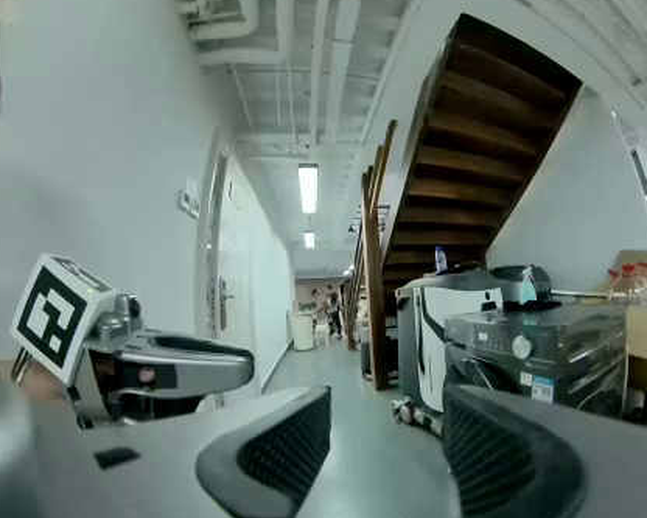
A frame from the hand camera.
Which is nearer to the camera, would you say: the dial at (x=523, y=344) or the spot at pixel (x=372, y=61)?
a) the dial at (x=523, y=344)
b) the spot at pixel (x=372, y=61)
a
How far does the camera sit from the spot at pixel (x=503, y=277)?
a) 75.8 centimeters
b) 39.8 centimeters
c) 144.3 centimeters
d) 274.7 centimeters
c
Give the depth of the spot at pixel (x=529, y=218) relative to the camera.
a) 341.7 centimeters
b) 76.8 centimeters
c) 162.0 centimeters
c
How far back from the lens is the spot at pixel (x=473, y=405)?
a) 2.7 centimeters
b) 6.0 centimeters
b
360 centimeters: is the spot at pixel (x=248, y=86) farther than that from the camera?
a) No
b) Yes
a
